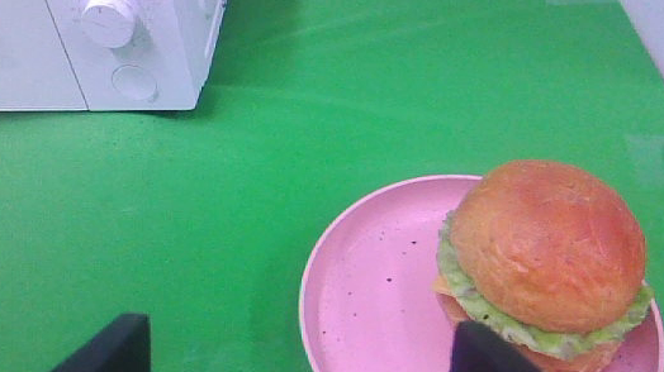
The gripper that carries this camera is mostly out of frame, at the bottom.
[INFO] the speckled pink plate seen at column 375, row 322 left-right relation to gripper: Right
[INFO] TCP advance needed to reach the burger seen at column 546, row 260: 18.4 cm
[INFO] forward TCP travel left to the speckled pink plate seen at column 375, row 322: 24.8 cm
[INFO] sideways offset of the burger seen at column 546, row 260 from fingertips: 12.5 cm to the right
